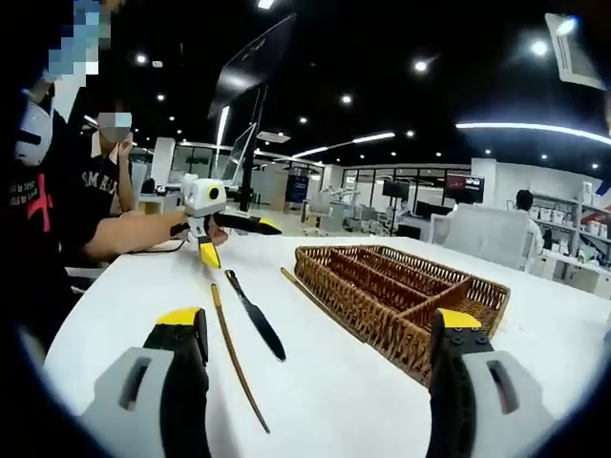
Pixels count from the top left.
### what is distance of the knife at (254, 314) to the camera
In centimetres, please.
23.3 cm.

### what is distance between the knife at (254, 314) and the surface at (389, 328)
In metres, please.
0.166 m.

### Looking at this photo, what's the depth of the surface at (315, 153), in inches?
207.0 in.

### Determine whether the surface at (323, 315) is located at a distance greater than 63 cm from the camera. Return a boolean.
False

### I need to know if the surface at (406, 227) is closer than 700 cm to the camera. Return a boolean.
True

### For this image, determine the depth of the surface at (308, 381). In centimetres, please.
13.9 cm.

